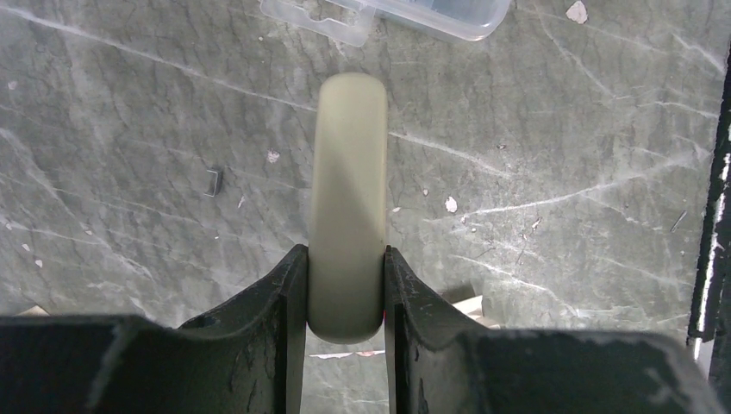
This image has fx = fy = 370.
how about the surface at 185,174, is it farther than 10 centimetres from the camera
Yes.

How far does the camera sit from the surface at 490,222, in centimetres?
19.6 centimetres.

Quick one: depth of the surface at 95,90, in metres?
0.182 metres.

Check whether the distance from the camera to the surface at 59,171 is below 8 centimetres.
No.

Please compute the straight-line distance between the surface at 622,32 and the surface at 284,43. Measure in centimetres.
16.0 centimetres.

